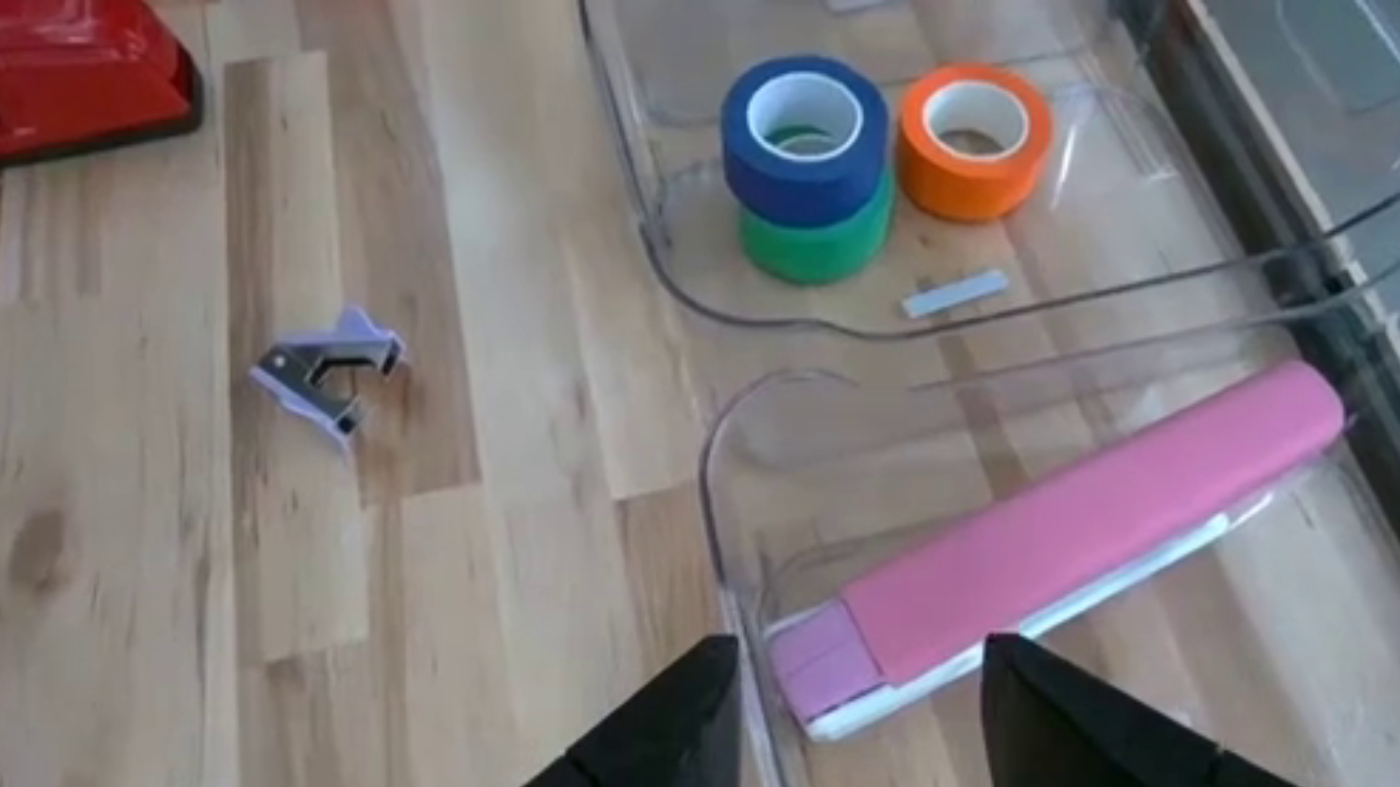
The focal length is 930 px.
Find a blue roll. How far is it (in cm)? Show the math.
Location: (799, 98)
Edge pixels: (806, 58), (806, 225)
Apparent size = 225 − 58 = 167 px
Physical size ≈ 6.4 cm
Distance from the camera = focal length × physical size / apparent size = 930 × 6.4 / 167 = 35.6 cm
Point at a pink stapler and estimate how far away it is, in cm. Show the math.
Location: (1057, 549)
Edge pixels: (785, 693), (1336, 398)
Apparent size = √((1336 − 785)² + (693 − 398)²) = 625 px
Physical size ≈ 17.6 cm
Distance from the camera = focal length × physical size / apparent size = 930 × 17.6 / 625 = 26.2 cm
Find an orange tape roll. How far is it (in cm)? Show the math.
Location: (969, 103)
Edge pixels: (975, 66), (975, 220)
Apparent size = 220 − 66 = 154 px
Physical size ≈ 6.4 cm
Distance from the camera = focal length × physical size / apparent size = 930 × 6.4 / 154 = 38.6 cm
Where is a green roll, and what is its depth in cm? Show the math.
Location: (799, 254)
Edge pixels: (748, 255), (891, 219)
Apparent size = √((891 − 748)² + (255 − 219)²) = 147 px
Physical size ≈ 5.8 cm
Distance from the camera = focal length × physical size / apparent size = 930 × 5.8 / 147 = 36.7 cm
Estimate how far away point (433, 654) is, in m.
0.309
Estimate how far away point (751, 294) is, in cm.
36.8
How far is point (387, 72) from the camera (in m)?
0.408
